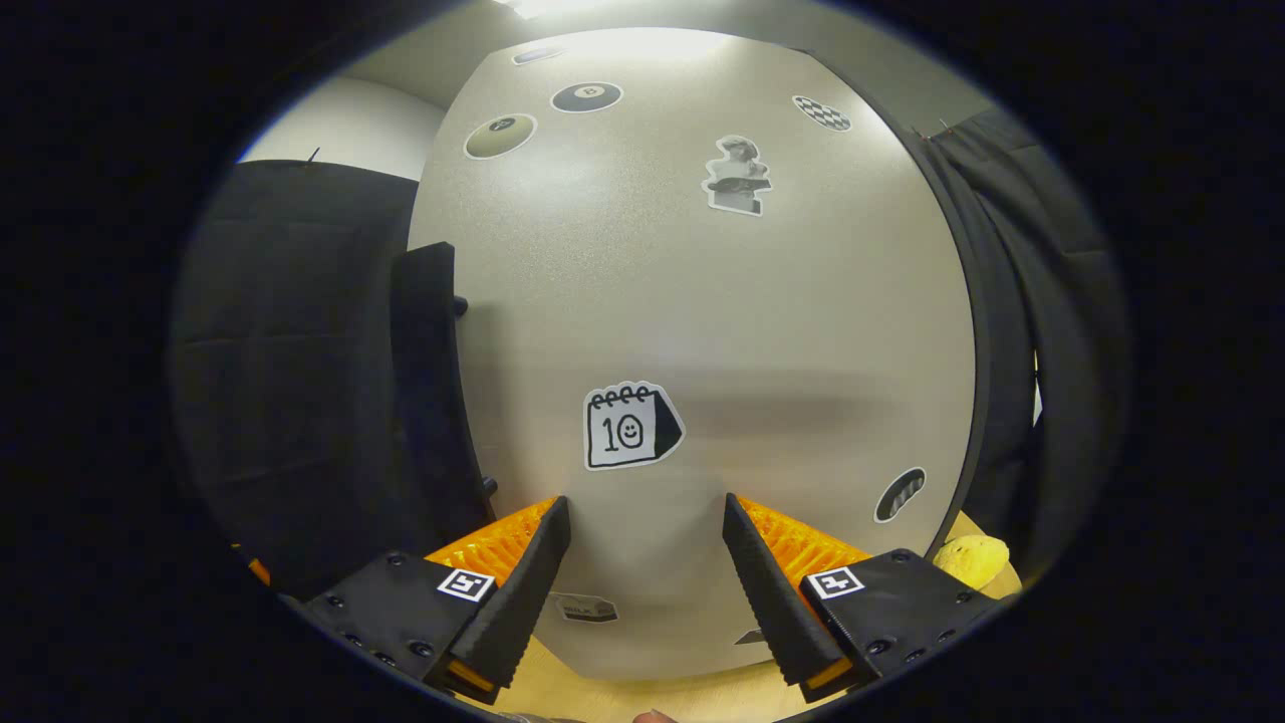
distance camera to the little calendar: 14.5 cm
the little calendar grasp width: 4.4 cm
